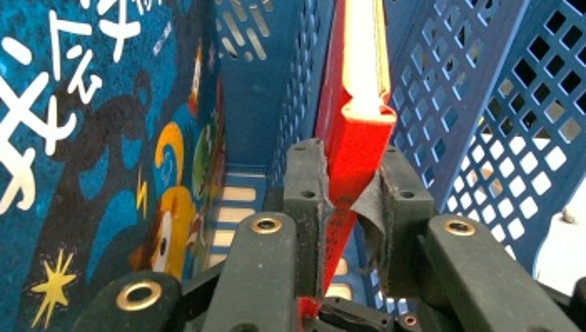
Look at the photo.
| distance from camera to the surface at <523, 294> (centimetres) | 5.3 |
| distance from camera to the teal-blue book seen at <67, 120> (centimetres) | 9.0 |
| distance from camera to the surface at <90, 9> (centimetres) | 9.5 |
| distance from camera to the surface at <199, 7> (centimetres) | 19.6 |
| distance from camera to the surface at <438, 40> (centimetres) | 21.2 |
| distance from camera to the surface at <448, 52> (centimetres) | 20.1 |
